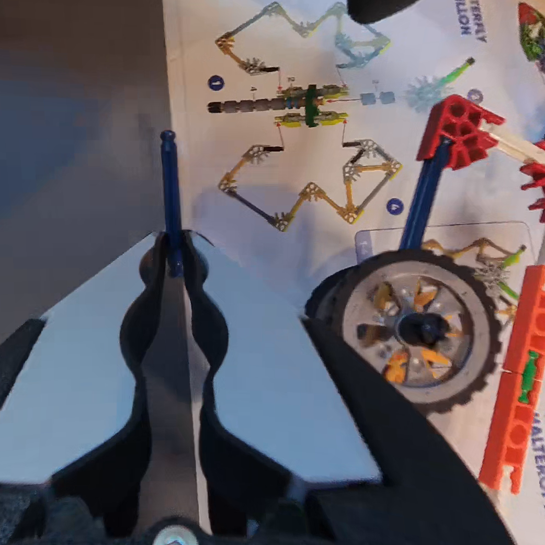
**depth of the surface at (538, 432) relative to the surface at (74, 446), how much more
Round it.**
12 centimetres

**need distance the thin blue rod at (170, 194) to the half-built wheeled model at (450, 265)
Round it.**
9 centimetres

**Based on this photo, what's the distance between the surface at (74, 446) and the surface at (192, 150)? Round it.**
13 centimetres

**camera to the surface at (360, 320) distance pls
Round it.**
12 centimetres

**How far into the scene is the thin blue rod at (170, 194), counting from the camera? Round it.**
14 centimetres

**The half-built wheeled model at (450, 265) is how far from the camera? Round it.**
13 centimetres

